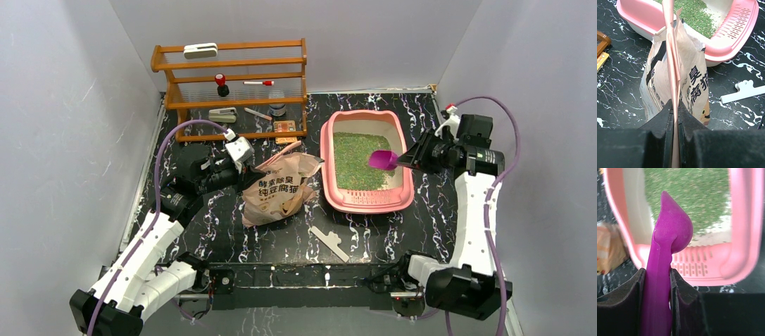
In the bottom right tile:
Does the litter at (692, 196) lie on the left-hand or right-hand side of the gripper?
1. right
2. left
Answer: 1
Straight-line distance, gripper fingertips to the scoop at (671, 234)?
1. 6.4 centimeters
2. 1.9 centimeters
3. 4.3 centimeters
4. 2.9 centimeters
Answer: 3
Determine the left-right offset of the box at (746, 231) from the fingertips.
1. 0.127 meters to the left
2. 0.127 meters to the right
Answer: 2
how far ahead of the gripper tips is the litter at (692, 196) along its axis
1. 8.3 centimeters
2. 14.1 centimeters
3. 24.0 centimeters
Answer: 3
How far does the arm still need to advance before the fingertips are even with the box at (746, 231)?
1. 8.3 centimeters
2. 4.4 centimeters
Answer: 1
